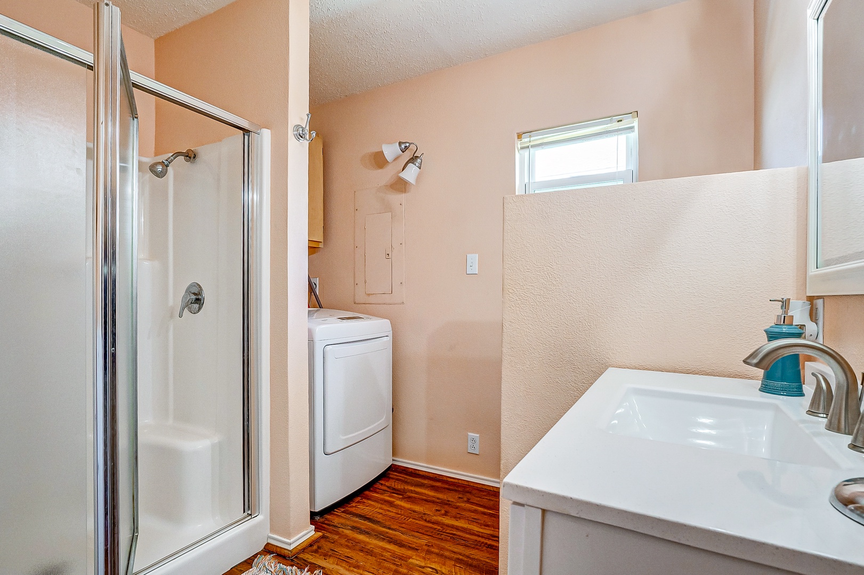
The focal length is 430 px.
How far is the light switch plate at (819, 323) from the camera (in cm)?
105.0
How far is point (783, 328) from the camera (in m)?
0.958
